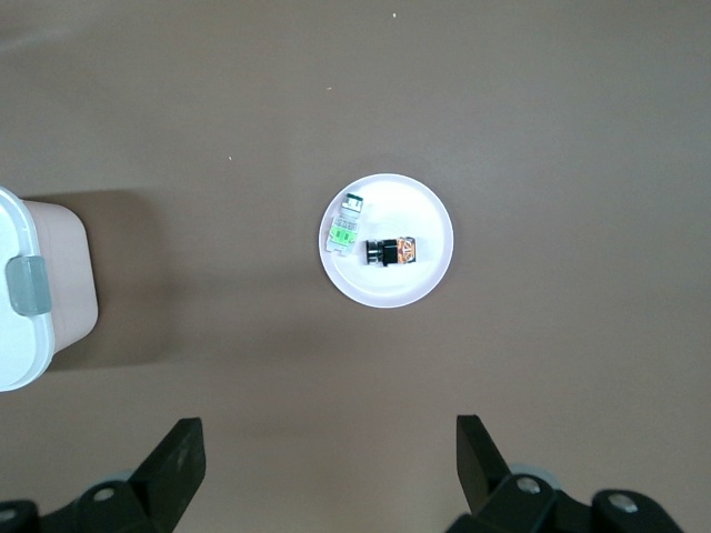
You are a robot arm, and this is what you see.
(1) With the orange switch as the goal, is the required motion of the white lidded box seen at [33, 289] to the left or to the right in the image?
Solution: right
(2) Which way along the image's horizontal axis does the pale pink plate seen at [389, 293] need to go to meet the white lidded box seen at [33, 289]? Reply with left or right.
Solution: left
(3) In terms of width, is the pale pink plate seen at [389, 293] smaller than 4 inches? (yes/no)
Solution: no
